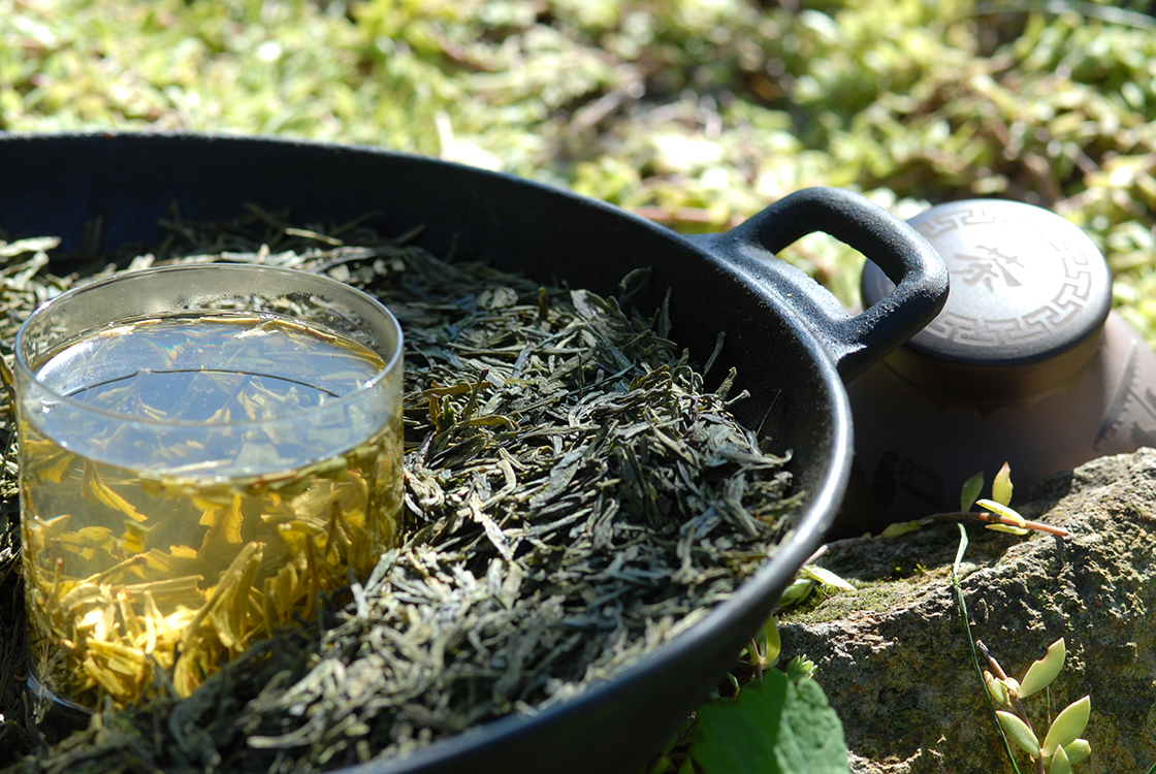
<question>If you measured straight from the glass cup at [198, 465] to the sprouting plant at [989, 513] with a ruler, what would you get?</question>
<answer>Roughly 197 mm</answer>
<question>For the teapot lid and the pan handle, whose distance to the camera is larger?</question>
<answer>The teapot lid</answer>
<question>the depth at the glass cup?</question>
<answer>Roughly 241 mm</answer>
